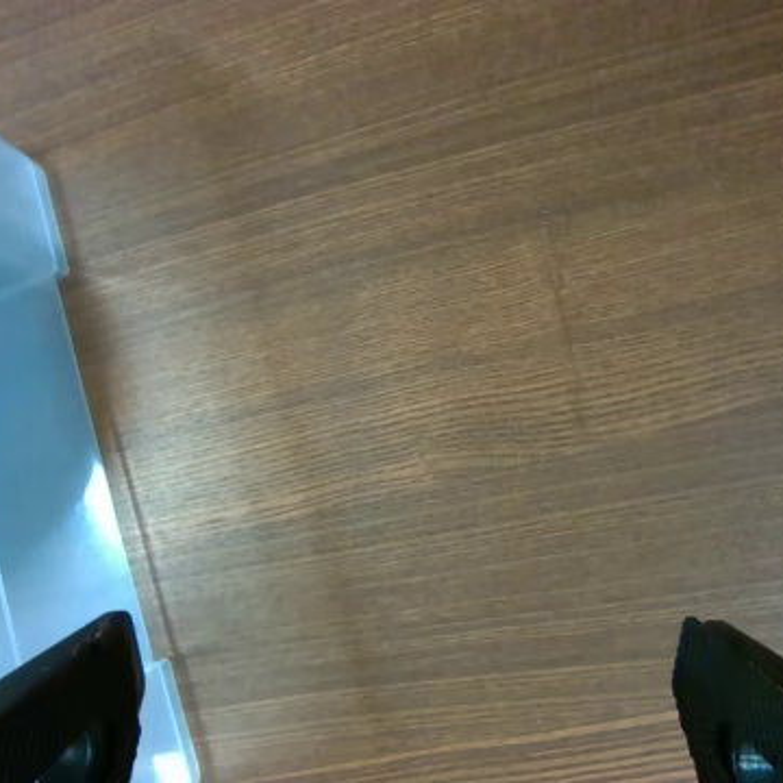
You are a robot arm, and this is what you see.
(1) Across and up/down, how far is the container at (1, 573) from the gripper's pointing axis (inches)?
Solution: left: 6.1 in; down: 3.7 in
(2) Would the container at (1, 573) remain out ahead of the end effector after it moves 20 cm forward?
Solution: no
